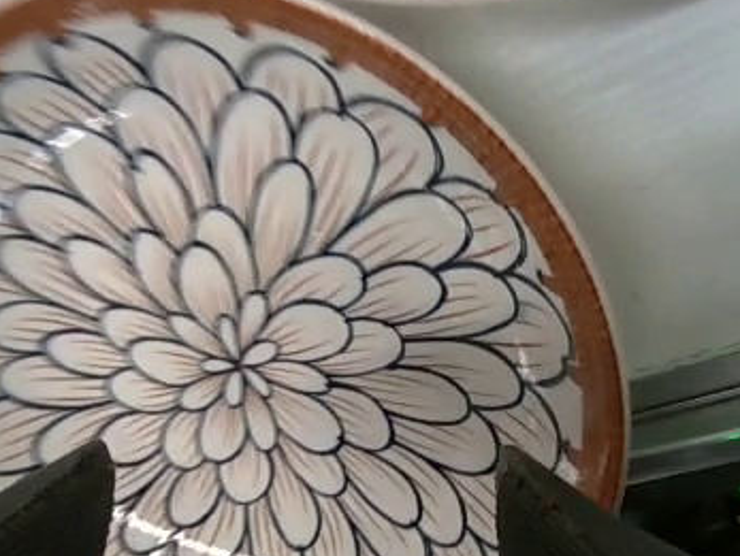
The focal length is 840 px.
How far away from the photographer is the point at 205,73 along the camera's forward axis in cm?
20.8

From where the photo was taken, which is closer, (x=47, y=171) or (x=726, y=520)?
(x=726, y=520)

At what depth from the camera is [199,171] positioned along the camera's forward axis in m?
0.224

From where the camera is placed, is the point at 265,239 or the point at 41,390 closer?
the point at 265,239

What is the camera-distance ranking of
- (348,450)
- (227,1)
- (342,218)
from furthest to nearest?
(348,450), (342,218), (227,1)

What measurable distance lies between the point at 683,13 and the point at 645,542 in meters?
0.126

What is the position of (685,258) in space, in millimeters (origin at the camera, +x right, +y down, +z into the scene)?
(75, -4, 204)

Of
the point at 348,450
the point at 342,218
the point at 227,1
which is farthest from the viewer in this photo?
the point at 348,450

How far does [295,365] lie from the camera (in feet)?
0.784

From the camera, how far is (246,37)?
200mm

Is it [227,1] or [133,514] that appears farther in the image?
[133,514]

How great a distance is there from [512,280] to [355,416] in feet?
0.213

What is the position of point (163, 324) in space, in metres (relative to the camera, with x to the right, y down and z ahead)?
(-0.061, 0.014, 0.245)

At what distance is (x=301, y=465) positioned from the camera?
24.8 centimetres

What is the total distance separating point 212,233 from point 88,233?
0.128ft

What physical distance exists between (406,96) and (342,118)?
0.066ft

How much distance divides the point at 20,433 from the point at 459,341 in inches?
5.61

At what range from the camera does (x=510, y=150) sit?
179 millimetres

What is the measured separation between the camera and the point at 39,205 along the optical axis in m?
0.235

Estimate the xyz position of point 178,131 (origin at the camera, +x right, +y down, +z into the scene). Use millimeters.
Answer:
(-50, -38, 219)

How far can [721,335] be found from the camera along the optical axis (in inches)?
8.22

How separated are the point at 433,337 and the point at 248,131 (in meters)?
0.072

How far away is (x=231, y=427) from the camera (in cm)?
25.2
